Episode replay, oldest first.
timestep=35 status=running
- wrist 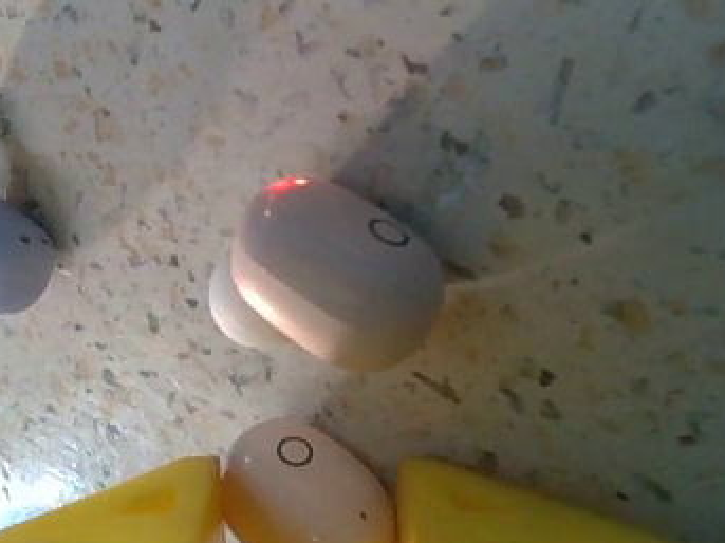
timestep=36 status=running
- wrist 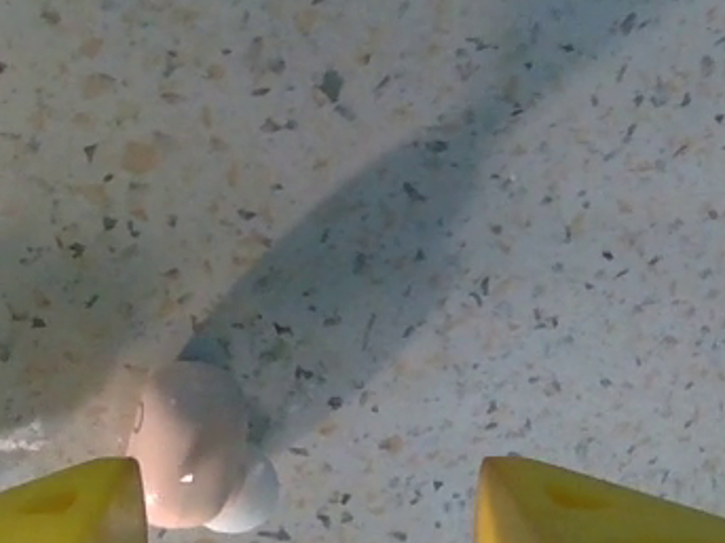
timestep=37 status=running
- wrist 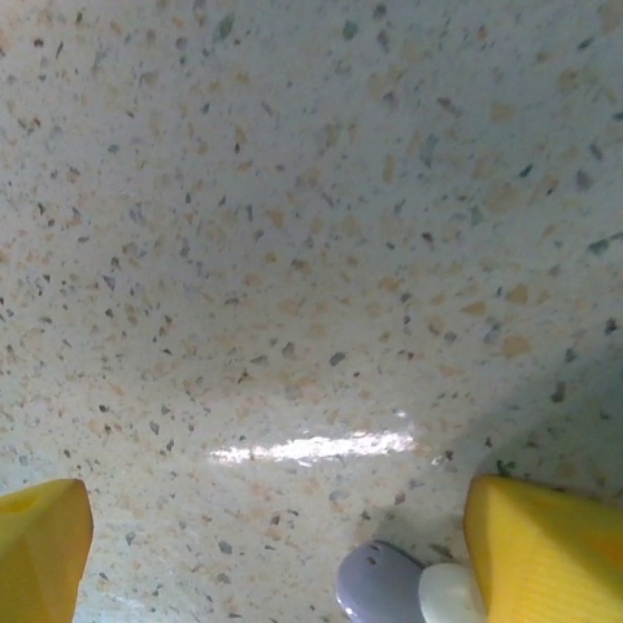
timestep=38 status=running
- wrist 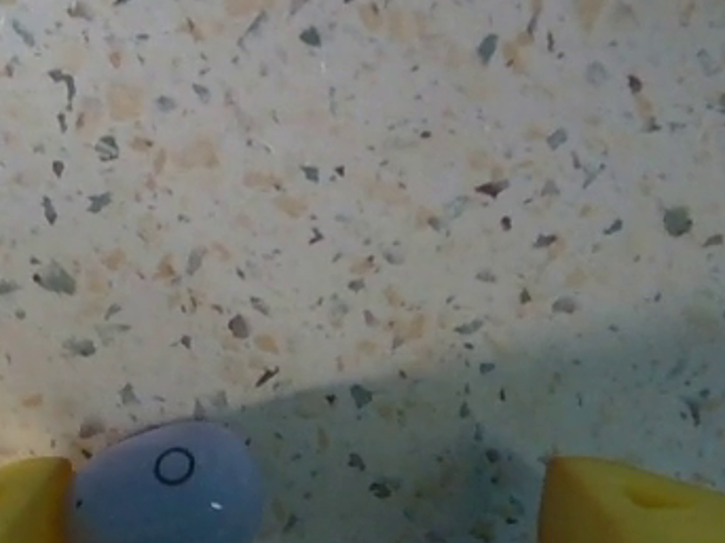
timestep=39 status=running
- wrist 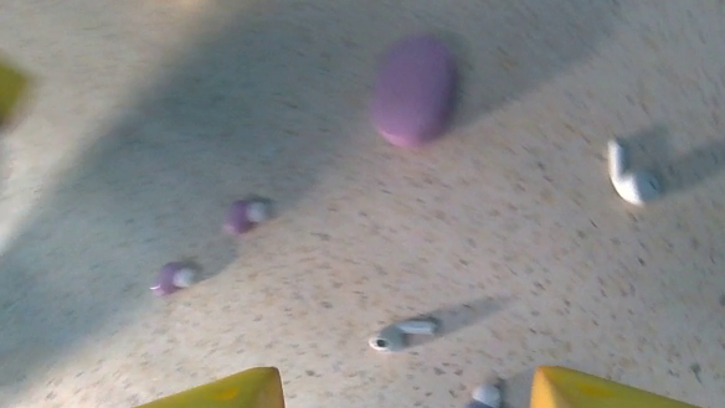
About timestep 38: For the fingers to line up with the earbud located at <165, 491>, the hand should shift 0.6 in left.
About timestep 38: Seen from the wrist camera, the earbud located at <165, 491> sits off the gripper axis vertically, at 0.3 in up.
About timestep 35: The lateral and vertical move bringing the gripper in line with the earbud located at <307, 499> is 0.0 in left and 0.2 in up.
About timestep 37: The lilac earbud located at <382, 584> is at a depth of 4.0 in.
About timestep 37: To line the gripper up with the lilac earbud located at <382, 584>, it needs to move 0.8 in right.
